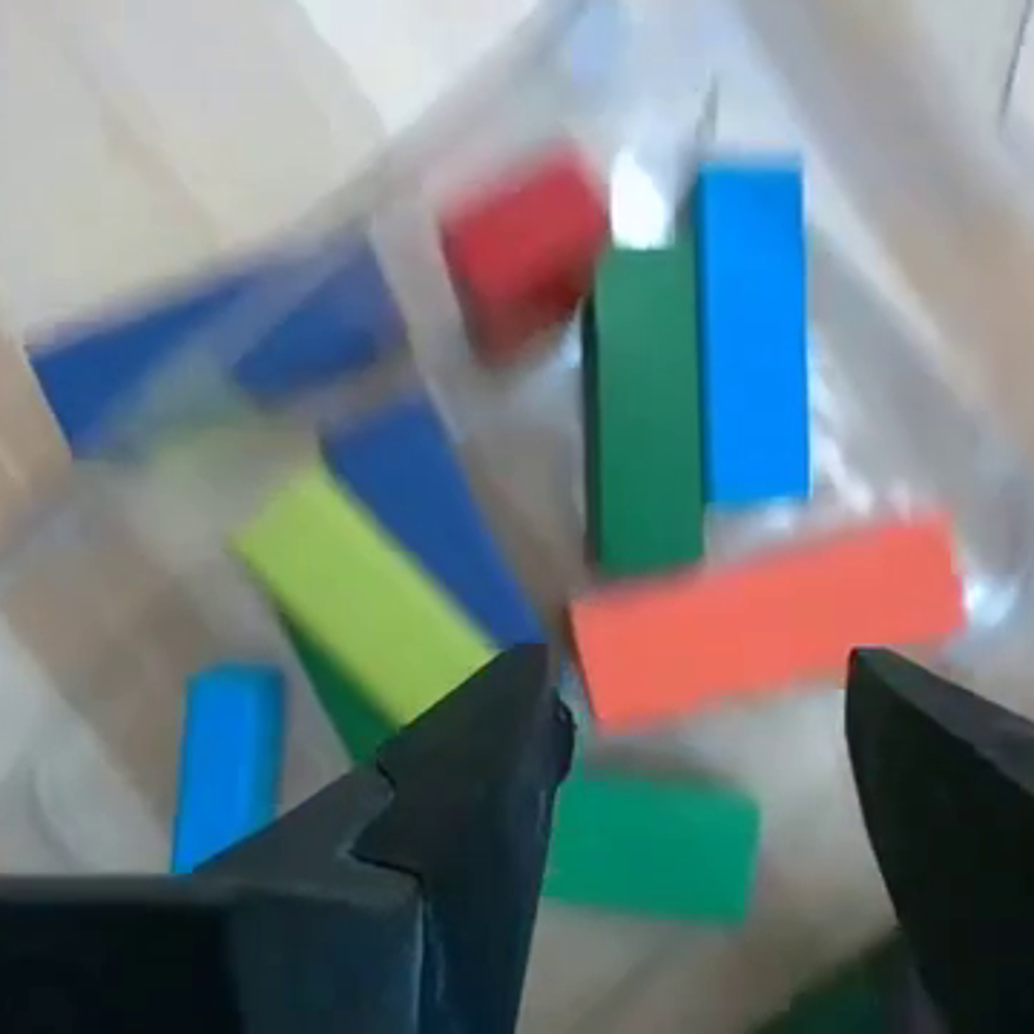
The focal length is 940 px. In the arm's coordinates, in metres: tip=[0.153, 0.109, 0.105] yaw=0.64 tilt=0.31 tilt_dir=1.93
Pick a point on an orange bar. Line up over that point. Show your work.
Orange bar: pixel (699, 641)
Going straight down, the gripper lands at: (629, 572)
Gap right in the picture ≈ 0.016 m
Gap up in the picture ≈ -0.017 m
Picture right, in the arm's axes = (cos(yaw), sin(yaw)) = (cos(0.64), sin(0.64)) = (0.802, 0.597)
Picture up, in the arm's axes = (-sin(yaw), cos(yaw)) = (-0.597, 0.802)
Move = gap right * picture right + gap up * picture up = 0.016 * (0.802, 0.597) + (-0.017) * (-0.597, 0.802) = (0.023, -0.004) m
New position = tip + move = (0.153, 0.109) + (0.023, -0.004) = (0.176, 0.105) m
Distance to move = sqrt(0.023^2 + (-0.004)^2) = 0.023 m
Lined up before the move (within 0.02 m)? 0.023 >= 0.02, so no
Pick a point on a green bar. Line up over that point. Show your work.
Green bar: pixel (641, 305)
Going straight down, the gripper lands at: (629, 572)
Gap right in the picture ≈ 0.002 m
Gap up in the picture ≈ 0.060 m
Picture right, in the arm's axes = (cos(yaw), sin(yaw)) = (cos(0.64), sin(0.64)) = (0.802, 0.597)
Picture up, in the arm's axes = (-sin(yaw), cos(yaw)) = (-0.597, 0.802)
Move = gap right * picture right + gap up * picture up = 0.002 * (0.802, 0.597) + 0.060 * (-0.597, 0.802) = (-0.034, 0.049) m
New position = tip + move = (0.153, 0.109) + (-0.034, 0.049) = (0.119, 0.158) m
Distance to move = sqrt((-0.034)^2 + 0.049^2) = 0.060 m
Lined up before the move (within 0.02 m)? 0.060 >= 0.02, so no
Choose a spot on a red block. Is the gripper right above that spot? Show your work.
Red block: pixel (527, 231)
Going straight down, the gripper lands at: (629, 572)
Gap right in the picture ≈ -0.022 m
Gap up in the picture ≈ 0.061 m
Picture right, in the arm's axes = (cos(yaw), sin(yaw)) = (cos(0.64), sin(0.64)) = (0.802, 0.597)
Picture up, in the arm's axes = (-sin(yaw), cos(yaw)) = (-0.597, 0.802)
Move = gap right * picture right + gap up * picture up = -0.022 * (0.802, 0.597) + 0.061 * (-0.597, 0.802) = (-0.054, 0.036) m
New position = tip + move = (0.153, 0.109) + (-0.054, 0.036) = (0.099, 0.145) m
Distance to move = sqrt((-0.054)^2 + 0.036^2) = 0.065 m
Lined up (within 0.02 m)? 0.065 >= 0.02, so no
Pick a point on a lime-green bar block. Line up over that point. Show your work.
Lime-green bar block: pixel (348, 587)
Going straight down, the gripper lands at: (629, 572)
Gap right in the picture ≈ -0.059 m
Gap up in the picture ≈ -0.001 m
Picture right, in the arm's axes = (cos(yaw), sin(yaw)) = (cos(0.64), sin(0.64)) = (0.802, 0.597)
Picture up, in the arm's axes = (-sin(yaw), cos(yaw)) = (-0.597, 0.802)
Move = gap right * picture right + gap up * picture up = -0.059 * (0.802, 0.597) + (-0.001) * (-0.597, 0.802) = (-0.047, -0.036) m
New position = tip + move = (0.153, 0.109) + (-0.047, -0.036) = (0.106, 0.073) m
Distance to move = sqrt((-0.047)^2 + (-0.036)^2) = 0.059 m
Lined up before the move (within 0.02 m)? 0.059 >= 0.02, so no
